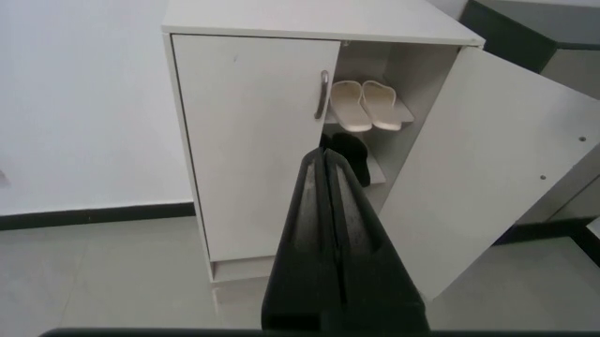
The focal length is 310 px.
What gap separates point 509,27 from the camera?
0.456 metres

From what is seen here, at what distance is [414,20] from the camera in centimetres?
39.0

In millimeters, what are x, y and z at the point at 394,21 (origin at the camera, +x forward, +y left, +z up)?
(372, -115, 182)

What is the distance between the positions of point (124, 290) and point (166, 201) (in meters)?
0.206

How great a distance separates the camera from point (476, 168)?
1.370 ft

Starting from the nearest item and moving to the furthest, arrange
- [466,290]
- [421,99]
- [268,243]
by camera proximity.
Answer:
[421,99] < [268,243] < [466,290]

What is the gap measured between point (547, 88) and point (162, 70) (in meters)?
0.532

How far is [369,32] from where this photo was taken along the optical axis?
1.099ft

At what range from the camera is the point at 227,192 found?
1.493ft

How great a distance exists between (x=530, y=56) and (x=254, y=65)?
38.9cm

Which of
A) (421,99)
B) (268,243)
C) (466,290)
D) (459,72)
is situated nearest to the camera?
(459,72)

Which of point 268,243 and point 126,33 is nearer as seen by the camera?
point 126,33

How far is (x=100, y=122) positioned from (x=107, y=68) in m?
0.112

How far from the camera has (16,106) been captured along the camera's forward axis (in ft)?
1.683

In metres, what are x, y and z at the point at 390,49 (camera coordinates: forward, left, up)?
(0.570, -0.169, 0.228)

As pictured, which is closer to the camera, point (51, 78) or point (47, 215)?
point (51, 78)

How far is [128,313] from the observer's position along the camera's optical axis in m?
0.611

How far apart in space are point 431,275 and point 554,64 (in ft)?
1.235

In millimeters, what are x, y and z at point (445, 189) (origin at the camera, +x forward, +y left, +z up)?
(467, -223, -27)

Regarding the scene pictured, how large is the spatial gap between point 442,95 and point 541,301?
66.4 cm

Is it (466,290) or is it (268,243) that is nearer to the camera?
(268,243)

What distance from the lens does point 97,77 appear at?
0.503 m

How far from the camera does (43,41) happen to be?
45.5 centimetres
